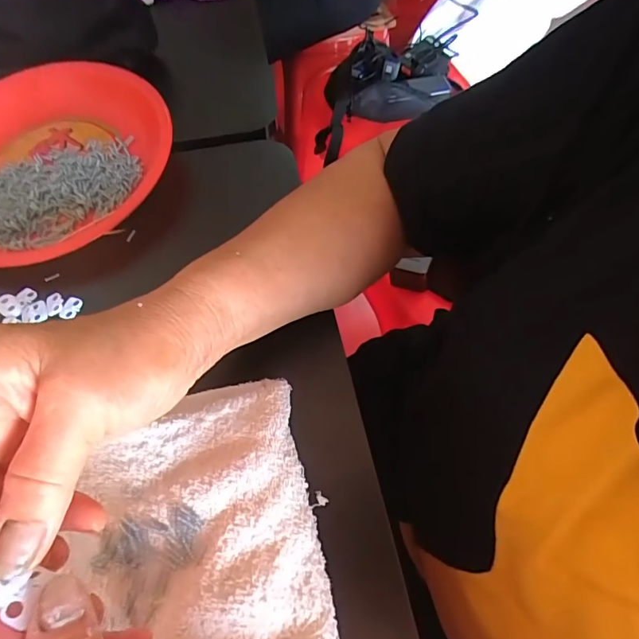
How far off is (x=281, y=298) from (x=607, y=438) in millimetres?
166

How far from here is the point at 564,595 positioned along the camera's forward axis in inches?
8.92

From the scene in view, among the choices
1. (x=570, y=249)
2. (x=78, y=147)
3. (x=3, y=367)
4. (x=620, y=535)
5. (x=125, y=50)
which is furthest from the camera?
(x=125, y=50)

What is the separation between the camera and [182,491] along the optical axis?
24.7 cm

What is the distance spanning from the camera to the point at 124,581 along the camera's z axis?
23.1cm

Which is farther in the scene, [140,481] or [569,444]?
[140,481]

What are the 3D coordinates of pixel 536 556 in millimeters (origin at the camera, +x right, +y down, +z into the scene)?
(107, 118, 239)

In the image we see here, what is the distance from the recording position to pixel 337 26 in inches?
39.97

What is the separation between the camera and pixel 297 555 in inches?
9.29

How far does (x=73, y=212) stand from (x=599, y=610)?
42.2 centimetres

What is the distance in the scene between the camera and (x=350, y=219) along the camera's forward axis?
28.3 centimetres

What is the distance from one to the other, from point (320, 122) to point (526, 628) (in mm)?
974

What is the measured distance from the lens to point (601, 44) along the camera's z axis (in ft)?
0.797

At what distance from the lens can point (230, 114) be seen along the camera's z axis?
1.876ft

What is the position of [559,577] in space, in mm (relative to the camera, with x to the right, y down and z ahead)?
(113, 122, 227)

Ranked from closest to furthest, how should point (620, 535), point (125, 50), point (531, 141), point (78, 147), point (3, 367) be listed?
1. point (3, 367)
2. point (620, 535)
3. point (531, 141)
4. point (78, 147)
5. point (125, 50)

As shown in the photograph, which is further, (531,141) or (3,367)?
(531,141)

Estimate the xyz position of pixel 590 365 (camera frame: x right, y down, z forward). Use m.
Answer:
(0.120, 0.020, 0.212)

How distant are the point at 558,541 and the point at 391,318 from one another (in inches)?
18.23

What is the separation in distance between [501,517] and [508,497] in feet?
0.051

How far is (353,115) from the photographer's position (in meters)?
0.802

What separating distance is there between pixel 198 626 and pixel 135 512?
0.066 metres

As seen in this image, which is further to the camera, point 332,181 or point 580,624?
point 332,181
